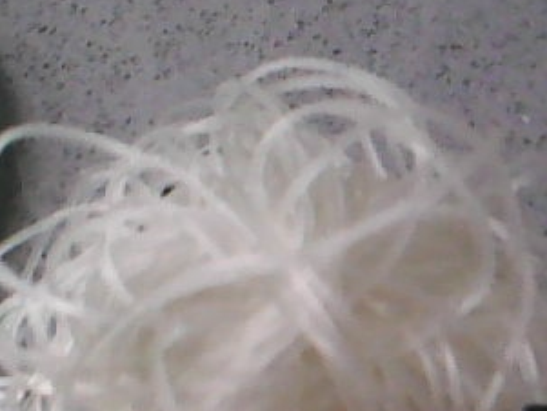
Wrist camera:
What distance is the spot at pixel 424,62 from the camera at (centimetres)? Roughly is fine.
32 centimeters or so.
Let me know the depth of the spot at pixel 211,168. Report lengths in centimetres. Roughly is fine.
Looks like 17 centimeters.
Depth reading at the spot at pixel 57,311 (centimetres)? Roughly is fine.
It's about 18 centimeters away.
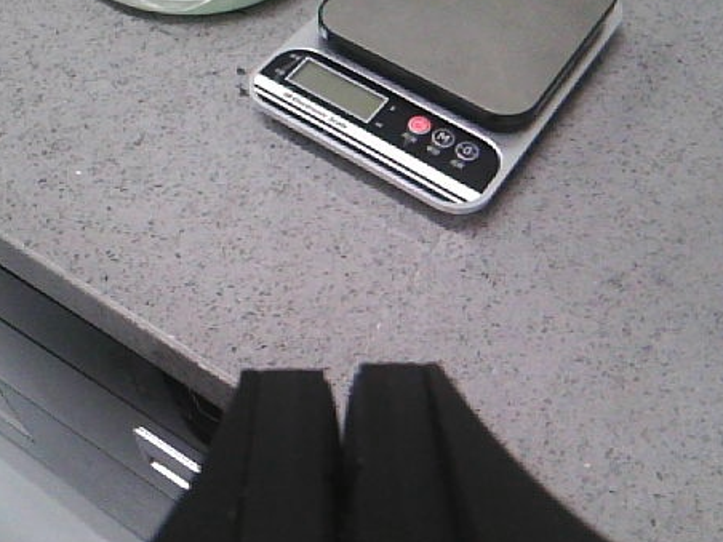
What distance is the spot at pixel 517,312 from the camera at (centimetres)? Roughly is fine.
38 centimeters or so.
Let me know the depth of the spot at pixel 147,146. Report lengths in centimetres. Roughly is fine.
Looks like 42 centimeters.
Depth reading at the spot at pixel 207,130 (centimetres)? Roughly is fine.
It's about 43 centimeters away.
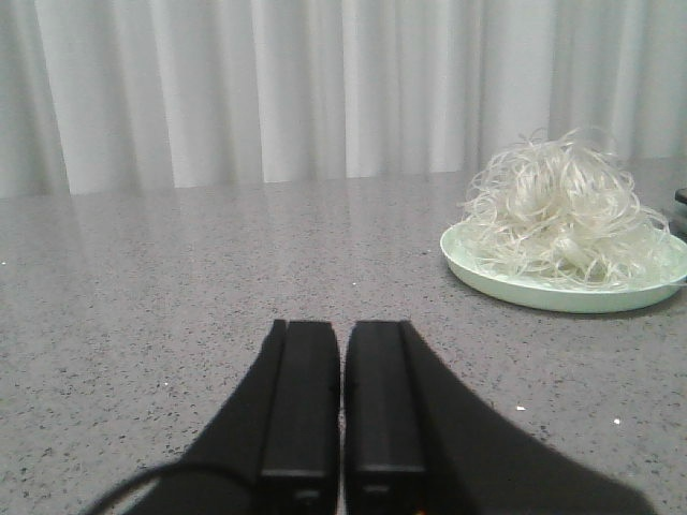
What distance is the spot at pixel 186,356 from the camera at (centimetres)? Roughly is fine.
33 centimeters or so.
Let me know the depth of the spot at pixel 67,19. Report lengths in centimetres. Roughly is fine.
Looks like 71 centimeters.
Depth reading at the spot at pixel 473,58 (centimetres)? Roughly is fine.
It's about 78 centimeters away.
